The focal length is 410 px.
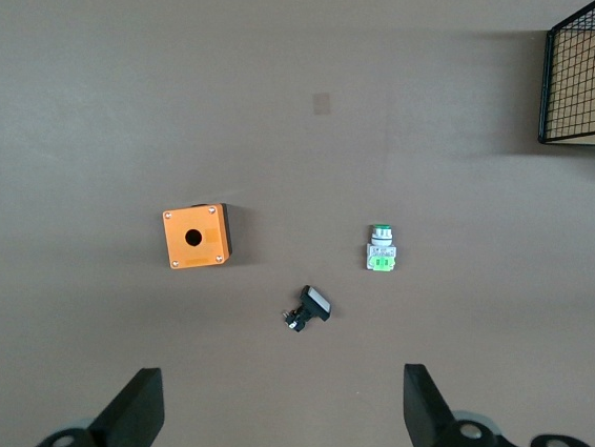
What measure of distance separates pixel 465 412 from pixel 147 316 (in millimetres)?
505

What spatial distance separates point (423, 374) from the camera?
0.137 meters

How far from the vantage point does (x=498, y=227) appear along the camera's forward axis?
586mm

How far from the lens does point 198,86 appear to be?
1.872 feet

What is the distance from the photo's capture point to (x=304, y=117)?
0.572 metres

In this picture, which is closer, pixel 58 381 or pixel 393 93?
pixel 393 93

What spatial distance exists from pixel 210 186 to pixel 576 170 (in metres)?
0.530

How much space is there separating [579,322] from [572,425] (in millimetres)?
167

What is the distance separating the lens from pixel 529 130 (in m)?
0.569

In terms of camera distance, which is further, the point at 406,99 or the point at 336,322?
the point at 336,322

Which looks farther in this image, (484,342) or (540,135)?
(484,342)

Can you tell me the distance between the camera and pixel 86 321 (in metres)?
0.613

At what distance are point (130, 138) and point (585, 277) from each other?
696 millimetres

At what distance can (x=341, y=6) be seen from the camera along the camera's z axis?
554 millimetres

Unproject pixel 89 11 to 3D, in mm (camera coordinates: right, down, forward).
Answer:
(-284, -291, 561)

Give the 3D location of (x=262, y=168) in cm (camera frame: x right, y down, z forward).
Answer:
(-5.0, -7.8, 58.2)

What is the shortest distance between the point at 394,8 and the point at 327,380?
0.545 m

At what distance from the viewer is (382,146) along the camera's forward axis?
57.5cm

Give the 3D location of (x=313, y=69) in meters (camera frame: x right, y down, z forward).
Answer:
(0.023, -0.214, 0.565)

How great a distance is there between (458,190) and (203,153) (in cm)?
37.0

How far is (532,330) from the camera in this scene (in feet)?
1.976
